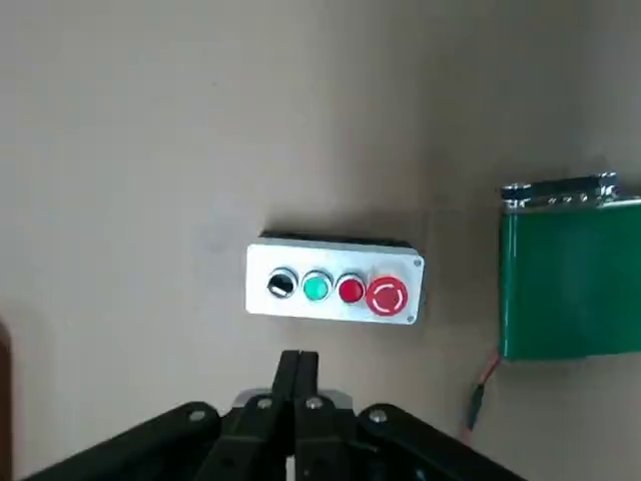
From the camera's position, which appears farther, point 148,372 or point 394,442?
point 148,372

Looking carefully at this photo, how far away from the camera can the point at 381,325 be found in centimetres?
45.8

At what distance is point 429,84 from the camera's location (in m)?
0.397

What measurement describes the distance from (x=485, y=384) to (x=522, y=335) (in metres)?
0.116

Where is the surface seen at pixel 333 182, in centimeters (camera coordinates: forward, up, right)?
(42.2, 6.8, 1.2)

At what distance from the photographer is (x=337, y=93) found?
0.401 m

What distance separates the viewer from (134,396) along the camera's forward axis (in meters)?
0.486

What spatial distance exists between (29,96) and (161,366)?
333 millimetres

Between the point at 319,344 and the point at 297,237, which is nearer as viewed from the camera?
the point at 297,237

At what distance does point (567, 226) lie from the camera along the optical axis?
14.23 inches

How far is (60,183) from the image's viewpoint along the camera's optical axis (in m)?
0.427

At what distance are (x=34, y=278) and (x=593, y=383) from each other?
681mm

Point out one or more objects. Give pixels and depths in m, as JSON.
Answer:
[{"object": "control box", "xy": [335, 288], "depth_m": 0.372}]

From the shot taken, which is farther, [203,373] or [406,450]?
[203,373]

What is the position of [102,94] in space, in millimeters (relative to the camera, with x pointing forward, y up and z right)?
(405, 159, -231)

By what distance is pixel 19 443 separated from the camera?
0.505 metres

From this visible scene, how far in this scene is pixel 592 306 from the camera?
378mm

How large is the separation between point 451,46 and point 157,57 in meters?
0.299
